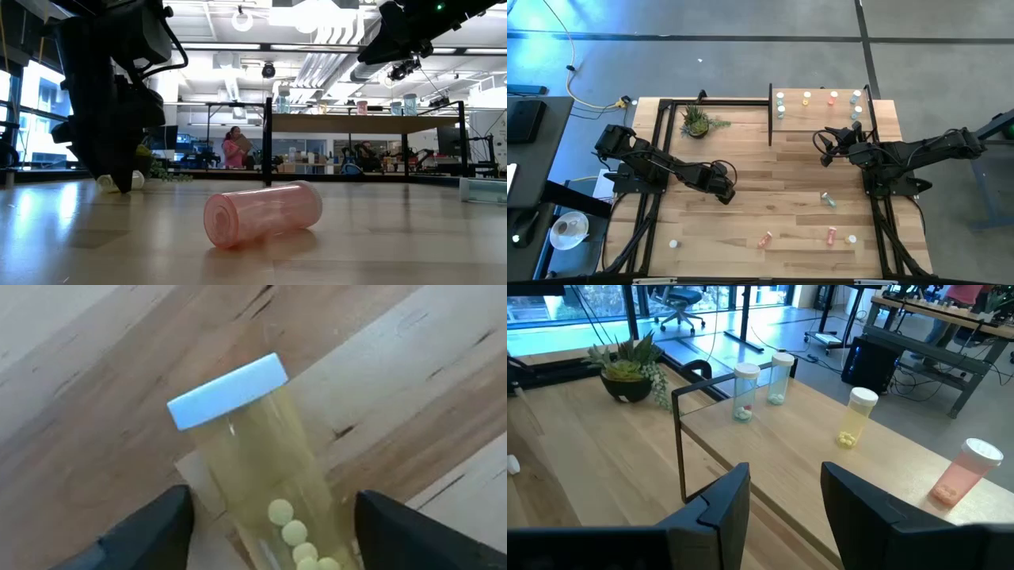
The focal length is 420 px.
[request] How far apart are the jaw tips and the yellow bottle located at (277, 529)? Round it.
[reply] Estimated at 2 cm.
